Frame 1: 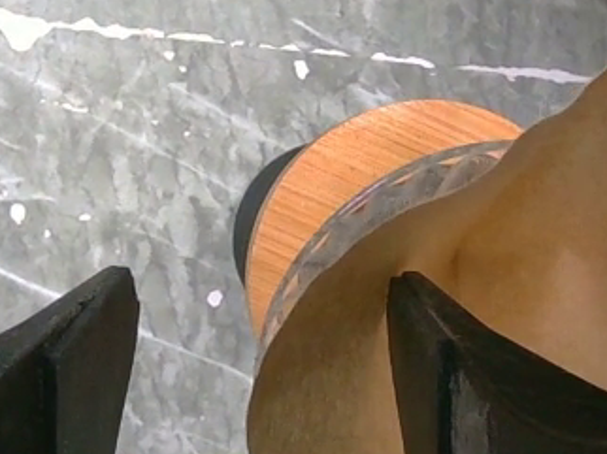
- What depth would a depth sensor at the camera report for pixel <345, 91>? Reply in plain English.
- The camera is 34.3 centimetres from pixel <345, 91>.
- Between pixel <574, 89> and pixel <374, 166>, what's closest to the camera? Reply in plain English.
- Pixel <374, 166> is closer.
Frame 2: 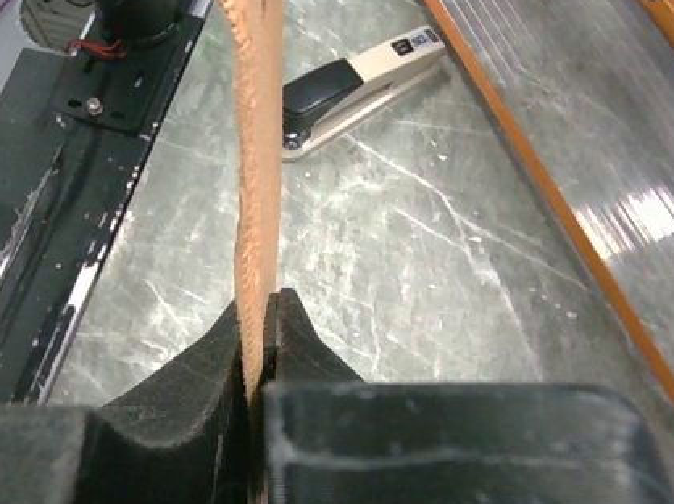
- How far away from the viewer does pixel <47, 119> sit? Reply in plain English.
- Depth: 46.0 centimetres.
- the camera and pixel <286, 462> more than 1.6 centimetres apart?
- Yes.
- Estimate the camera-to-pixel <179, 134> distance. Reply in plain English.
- Roughly 47.1 centimetres from the viewpoint.
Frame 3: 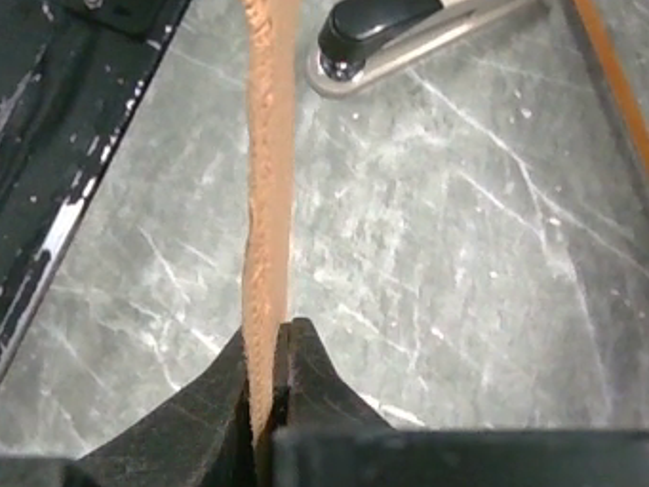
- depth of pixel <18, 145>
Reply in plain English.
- Estimated at 41.9 centimetres.
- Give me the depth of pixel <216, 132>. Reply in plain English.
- Looks like 43.2 centimetres.
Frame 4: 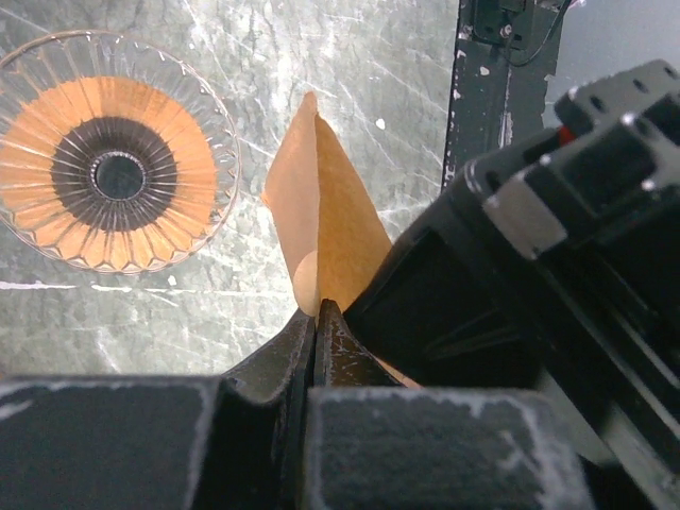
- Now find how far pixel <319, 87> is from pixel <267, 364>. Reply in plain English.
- Roughly 34.8 centimetres in a straight line.
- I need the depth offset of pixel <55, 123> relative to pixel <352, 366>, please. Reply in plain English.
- 9.9 centimetres, approximately.
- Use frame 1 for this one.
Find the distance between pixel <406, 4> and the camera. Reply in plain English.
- About 34.5 centimetres.
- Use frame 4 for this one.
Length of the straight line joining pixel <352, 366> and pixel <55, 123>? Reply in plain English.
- My estimate is 18.4 centimetres.
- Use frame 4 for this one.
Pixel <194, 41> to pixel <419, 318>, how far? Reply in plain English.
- Around 34.7 centimetres.
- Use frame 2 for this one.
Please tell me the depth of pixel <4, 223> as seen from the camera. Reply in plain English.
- Depth: 43.4 centimetres.
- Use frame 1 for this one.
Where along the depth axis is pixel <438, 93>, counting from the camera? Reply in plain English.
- Maybe 35.1 centimetres.
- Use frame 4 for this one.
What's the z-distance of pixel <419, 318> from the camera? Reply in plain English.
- Looks like 10.8 centimetres.
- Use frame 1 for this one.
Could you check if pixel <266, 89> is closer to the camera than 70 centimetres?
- Yes.
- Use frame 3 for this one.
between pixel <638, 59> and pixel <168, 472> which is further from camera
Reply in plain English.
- Looks like pixel <638, 59>.
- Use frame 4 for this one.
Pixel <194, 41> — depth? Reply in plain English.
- Maybe 35.2 centimetres.
